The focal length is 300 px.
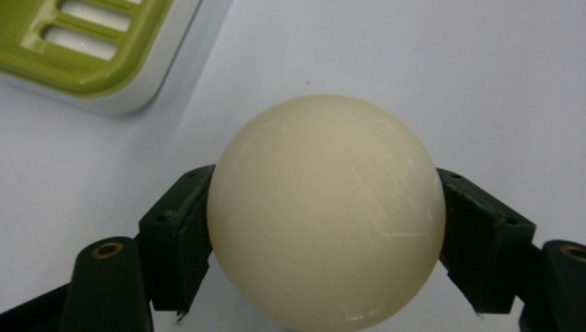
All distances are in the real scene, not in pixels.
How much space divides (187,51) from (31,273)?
0.422ft

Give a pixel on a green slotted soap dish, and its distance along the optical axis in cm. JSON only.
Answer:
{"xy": [83, 42], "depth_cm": 15.1}

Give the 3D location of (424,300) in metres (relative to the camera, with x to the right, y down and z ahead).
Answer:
(0.061, 0.062, 0.137)

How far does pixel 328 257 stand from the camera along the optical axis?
0.072 m

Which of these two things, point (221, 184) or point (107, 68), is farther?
point (107, 68)

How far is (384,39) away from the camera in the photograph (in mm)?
167

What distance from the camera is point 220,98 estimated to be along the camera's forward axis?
0.510 feet

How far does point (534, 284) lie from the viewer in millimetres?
64

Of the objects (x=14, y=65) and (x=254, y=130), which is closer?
(x=254, y=130)

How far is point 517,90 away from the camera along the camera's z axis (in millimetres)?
164

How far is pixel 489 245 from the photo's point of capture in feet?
0.225

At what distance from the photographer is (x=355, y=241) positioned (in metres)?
0.073

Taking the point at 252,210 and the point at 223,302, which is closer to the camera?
the point at 252,210

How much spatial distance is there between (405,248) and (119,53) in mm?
126

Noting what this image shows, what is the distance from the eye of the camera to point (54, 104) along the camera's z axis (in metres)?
0.151

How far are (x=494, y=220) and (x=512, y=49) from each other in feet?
0.498

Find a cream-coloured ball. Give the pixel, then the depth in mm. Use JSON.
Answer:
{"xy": [325, 213], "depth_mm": 73}

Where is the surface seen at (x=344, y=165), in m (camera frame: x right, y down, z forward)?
(0.013, 0.000, 0.074)

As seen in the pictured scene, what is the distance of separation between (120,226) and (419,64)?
0.572 ft
